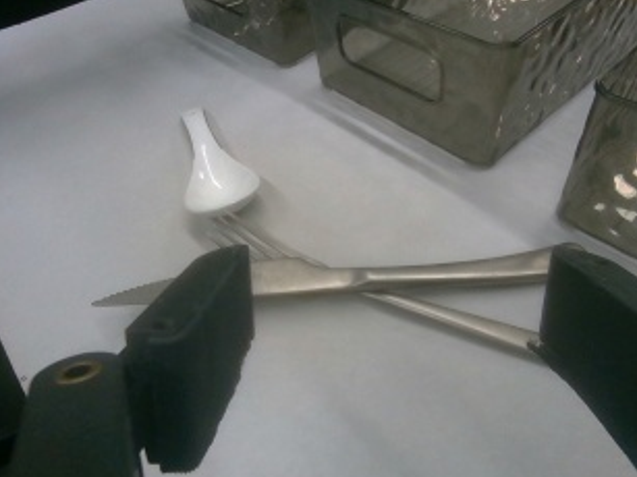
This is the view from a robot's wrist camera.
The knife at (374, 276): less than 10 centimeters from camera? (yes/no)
no
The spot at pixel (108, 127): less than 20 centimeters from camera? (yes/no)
no
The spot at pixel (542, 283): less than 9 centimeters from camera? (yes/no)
no
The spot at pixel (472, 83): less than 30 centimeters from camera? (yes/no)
yes
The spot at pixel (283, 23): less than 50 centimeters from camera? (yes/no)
yes
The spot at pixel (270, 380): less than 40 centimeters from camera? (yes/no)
yes
